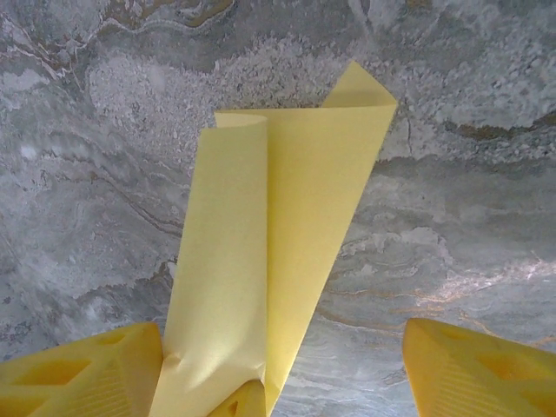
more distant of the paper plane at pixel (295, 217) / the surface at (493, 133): The paper plane at pixel (295, 217)
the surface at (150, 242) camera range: 9.1 inches
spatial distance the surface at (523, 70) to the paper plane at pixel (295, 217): 3.2 inches
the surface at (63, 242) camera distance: 13.1 inches
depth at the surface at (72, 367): 2.8 inches
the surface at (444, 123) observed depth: 3.9 inches
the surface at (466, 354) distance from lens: 2.7 inches
